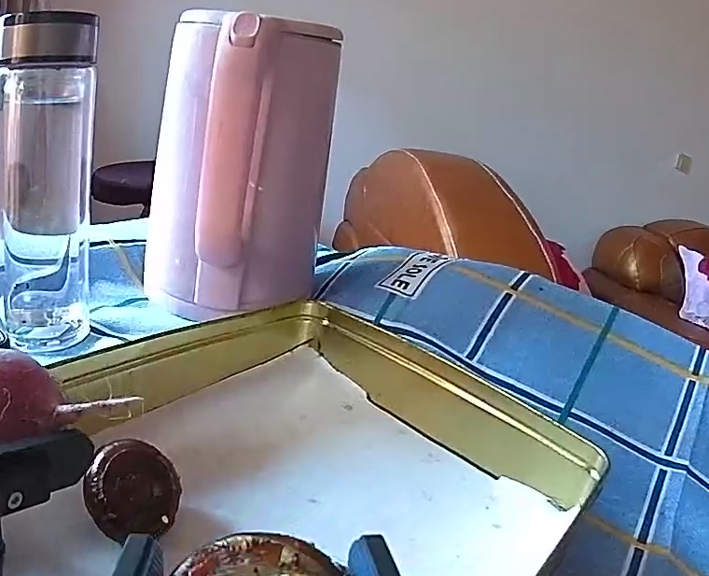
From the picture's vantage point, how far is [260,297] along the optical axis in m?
0.416

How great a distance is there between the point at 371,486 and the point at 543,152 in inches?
98.73

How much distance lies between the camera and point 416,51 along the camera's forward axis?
2327 millimetres

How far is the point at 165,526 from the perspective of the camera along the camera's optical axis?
7.68 inches

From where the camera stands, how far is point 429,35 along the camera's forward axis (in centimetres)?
230.6

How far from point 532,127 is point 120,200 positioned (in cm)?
176.2

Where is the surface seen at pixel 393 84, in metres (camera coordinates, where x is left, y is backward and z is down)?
(-0.190, -2.368, -0.880)

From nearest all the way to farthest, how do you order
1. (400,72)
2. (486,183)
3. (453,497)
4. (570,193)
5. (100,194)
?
(453,497) → (486,183) → (100,194) → (400,72) → (570,193)

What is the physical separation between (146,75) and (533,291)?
2274 millimetres

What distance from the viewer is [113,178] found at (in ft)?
6.130

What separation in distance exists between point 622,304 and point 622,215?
0.652m

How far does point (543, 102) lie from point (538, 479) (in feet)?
8.152

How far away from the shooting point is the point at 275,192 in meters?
0.389

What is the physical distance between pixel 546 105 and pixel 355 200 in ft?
3.660

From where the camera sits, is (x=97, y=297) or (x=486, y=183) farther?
(x=486, y=183)

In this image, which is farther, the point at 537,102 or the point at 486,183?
the point at 537,102

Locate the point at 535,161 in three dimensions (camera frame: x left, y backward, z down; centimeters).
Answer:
(-83.3, -250.6, -60.0)

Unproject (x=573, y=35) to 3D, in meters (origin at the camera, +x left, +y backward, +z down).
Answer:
(-1.029, -2.324, -1.182)

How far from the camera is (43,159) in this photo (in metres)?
0.299

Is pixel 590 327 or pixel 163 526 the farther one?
pixel 590 327

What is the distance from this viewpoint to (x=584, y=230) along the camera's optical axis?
2.611 m

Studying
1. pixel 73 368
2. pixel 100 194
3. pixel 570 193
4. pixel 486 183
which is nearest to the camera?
pixel 73 368

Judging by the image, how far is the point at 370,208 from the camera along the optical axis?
69.86 inches
